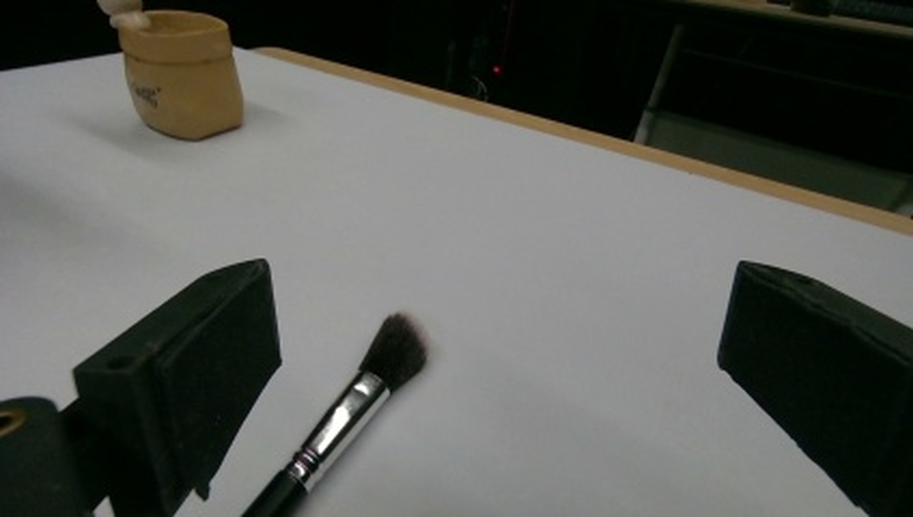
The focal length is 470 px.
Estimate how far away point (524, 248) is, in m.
0.278
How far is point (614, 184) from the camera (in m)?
0.361
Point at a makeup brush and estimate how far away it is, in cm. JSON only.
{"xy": [395, 358], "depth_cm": 18.5}
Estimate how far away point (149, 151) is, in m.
0.339
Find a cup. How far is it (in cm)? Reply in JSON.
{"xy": [179, 61], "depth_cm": 32.6}
